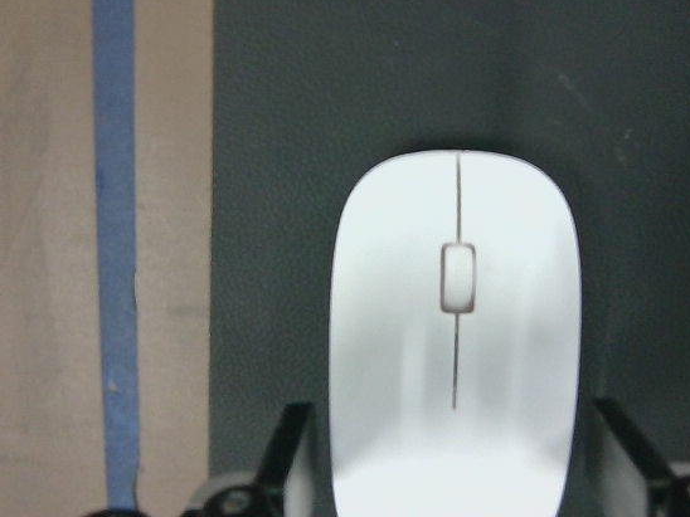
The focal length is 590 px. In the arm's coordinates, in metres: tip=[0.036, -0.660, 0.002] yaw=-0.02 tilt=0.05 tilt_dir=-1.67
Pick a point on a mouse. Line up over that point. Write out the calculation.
Mouse: at (457, 283)
Where the gripper would land: (448, 425)
Gap right in the picture ≈ 0.001 m
Gap up in the picture ≈ 0.047 m
Picture right, in the arm's axes = (cos(yaw), sin(yaw)) = (cos(-0.02), sin(-0.02)) = (1.000, -0.020)
Picture up, in the arm's axes = (-sin(yaw), cos(yaw)) = (0.020, 1.000)
Move = gap right × picture right + gap up × picture up = 0.001 × (1.000, -0.020) + 0.047 × (0.020, 1.000) = (0.002, 0.047) m
New position = tip + move = (0.036, -0.660) + (0.002, 0.047) = (0.038, -0.613) m
Distance to move = √(0.002² + 0.047²) = 0.047 m
Lined up before moving (within 0.02 m)? 0.047 ≥ 0.02, so no
